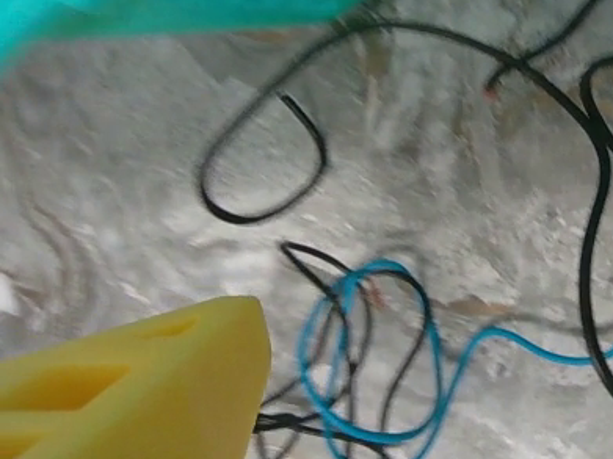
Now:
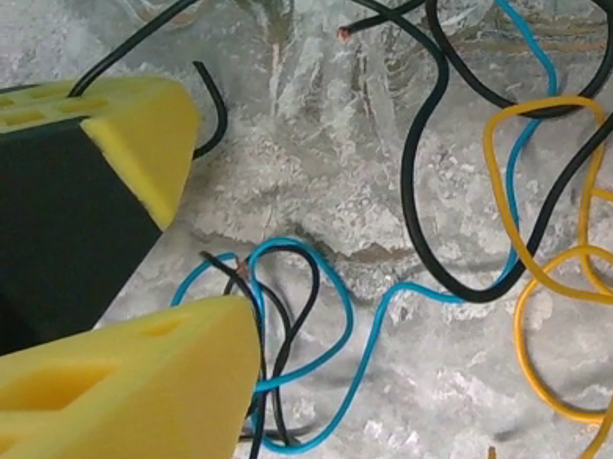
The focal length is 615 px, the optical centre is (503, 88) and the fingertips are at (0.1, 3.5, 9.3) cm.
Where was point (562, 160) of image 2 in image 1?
out of view
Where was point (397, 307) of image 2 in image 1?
[493, 363]
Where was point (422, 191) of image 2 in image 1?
[525, 249]
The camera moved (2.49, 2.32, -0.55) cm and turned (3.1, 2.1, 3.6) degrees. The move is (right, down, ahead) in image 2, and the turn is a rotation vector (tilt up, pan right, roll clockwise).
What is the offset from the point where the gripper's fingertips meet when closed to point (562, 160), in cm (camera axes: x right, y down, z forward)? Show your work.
Match in image 1: out of view, so can't triangulate
Depth ≈ 15.2 cm
Right of the camera = (x − centre x) × depth / focal length = (562 − 503) × 15.2 / 615 = 1.5 cm
Down from the camera = (y − centre y) × depth / focal length = (160 − 88) × 15.2 / 615 = 1.8 cm
Offset = (right, down, depth) − fingertips = (1.5, 1.8, 15.2) − (0.1, 3.5, 9.3) = (1.4, -1.7, 5.9) cm
Would the fingertips close on that exact spot? no
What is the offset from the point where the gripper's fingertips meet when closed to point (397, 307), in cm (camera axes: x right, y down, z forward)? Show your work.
Match in image 1: (493, 363)
Lens distortion: small
With the camera's turn undone = (493, 363) rotated by (-3.1, -2.1, -3.6) degrees = (489, 405)
Parallax in y = 405 − 307 = 98 px
Pixels from centre = 405 − 88 = 317 px
Depth = (focal length × move down − pixels from centre × move ahead) / parallax = (615 × 2.32 − 317 × (-0.55)) / 98 = (1426.8 − (-174.35)) / 98 = 1601.15 / 98 = 16.3 cm
Right of the camera = (x − centre x) × depth / focal length = (397 − 503) × 16.3 / 615 = -2.8 cm
Down from the camera = (y − centre y) × depth / focal length = (307 − 88) × 16.3 / 615 = 5.8 cm
Offset = (right, down, depth) − fingertips = (-2.8, 5.8, 16.3) − (0.1, 3.5, 9.3) = (-2.9, 2.3, 7.0) cm
Would the fingertips close on that exact spot? no
